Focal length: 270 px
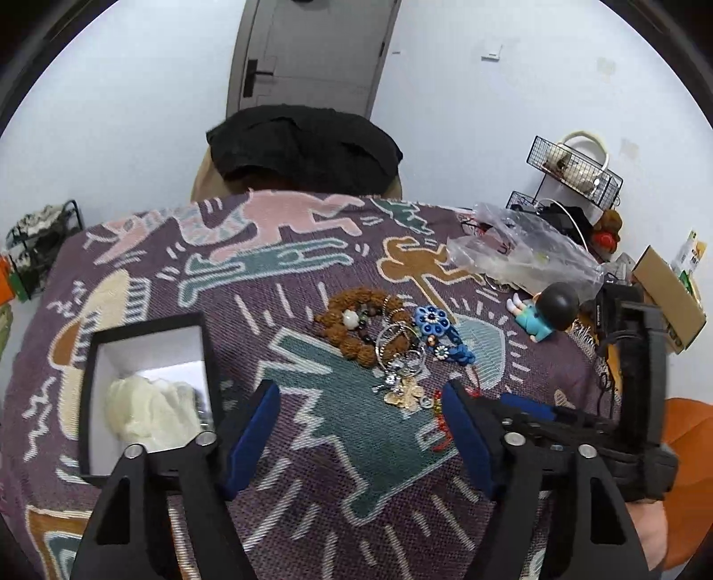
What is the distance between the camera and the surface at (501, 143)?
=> 76.3 centimeters
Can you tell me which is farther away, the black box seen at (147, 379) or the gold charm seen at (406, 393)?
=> the gold charm
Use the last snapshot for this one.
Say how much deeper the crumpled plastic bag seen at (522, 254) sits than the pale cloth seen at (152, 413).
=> 18.6 centimeters
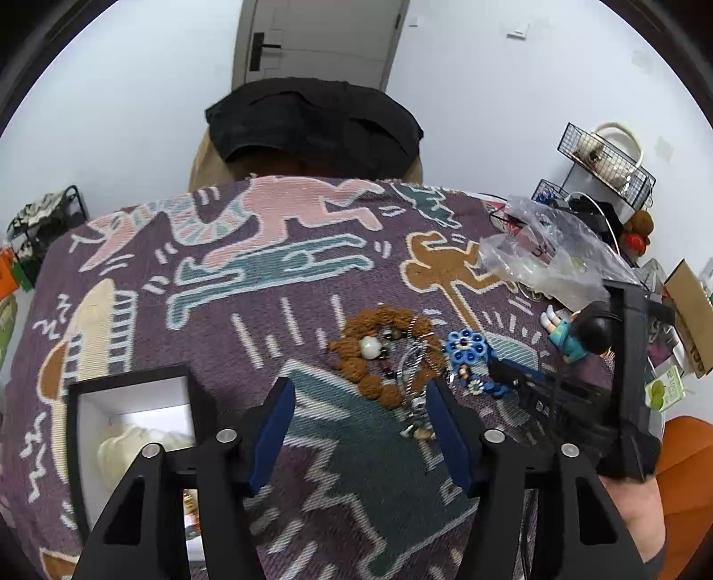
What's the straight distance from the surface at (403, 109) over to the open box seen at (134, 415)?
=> 72.5 centimeters
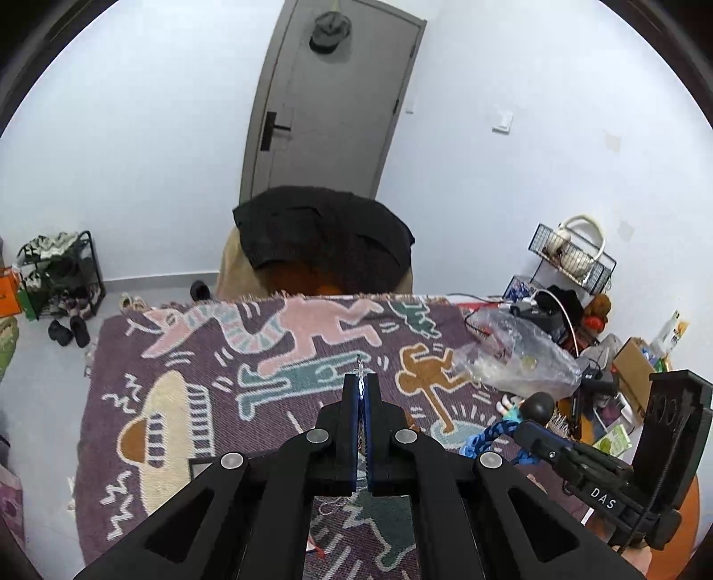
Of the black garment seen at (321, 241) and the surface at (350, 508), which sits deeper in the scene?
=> the black garment seen at (321, 241)
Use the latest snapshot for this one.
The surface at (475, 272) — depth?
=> 109.1 centimeters
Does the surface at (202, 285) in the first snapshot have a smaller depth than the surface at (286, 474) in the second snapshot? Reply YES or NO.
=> NO
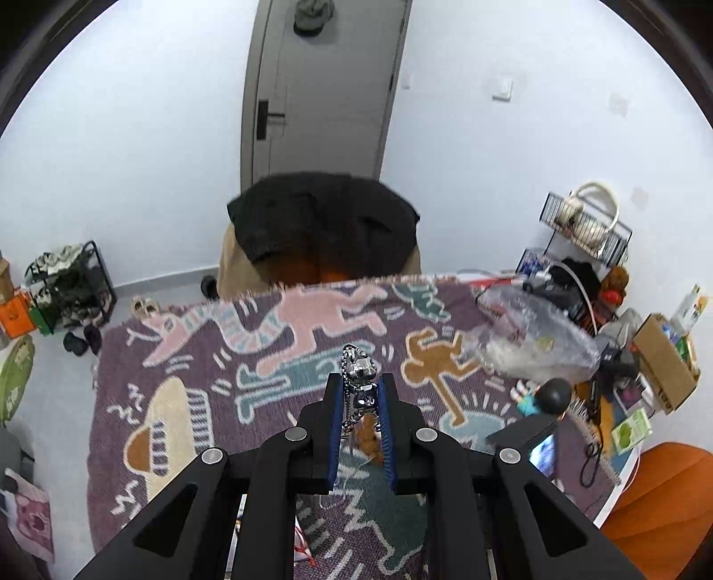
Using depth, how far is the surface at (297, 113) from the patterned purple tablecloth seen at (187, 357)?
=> 141.4 centimeters
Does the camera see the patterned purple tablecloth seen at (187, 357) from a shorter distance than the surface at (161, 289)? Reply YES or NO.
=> YES
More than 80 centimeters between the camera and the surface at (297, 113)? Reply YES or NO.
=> YES
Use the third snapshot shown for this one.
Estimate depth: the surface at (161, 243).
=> 131.5 centimeters
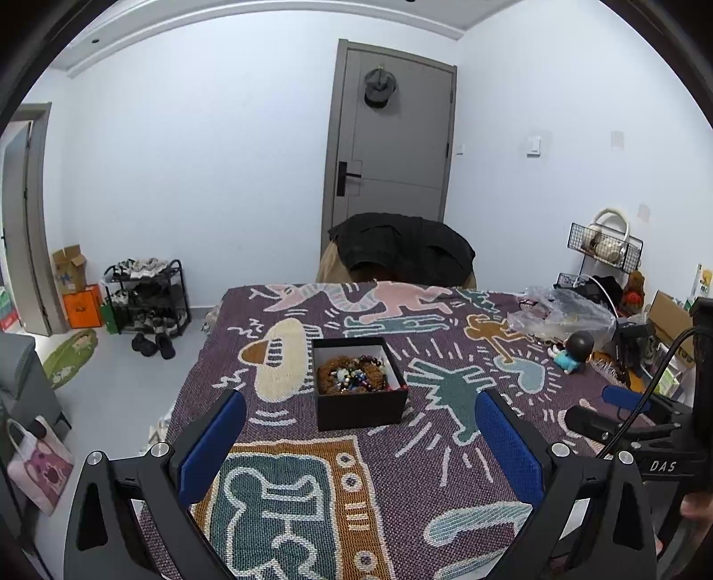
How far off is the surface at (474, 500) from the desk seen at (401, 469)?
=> 8.9 centimeters
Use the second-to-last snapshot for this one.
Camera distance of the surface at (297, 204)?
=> 58.7 centimeters
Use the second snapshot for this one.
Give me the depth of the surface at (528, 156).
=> 68.2 centimeters
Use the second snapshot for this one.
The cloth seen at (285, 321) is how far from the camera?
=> 23.5 centimeters
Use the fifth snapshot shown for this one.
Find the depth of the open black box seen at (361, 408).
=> 29.2 centimeters
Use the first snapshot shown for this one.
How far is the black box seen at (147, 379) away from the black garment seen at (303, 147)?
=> 57.2 centimeters
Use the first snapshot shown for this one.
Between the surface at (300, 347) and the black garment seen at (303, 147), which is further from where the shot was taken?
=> the black garment seen at (303, 147)
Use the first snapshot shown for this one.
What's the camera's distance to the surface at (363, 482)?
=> 16.9 centimeters
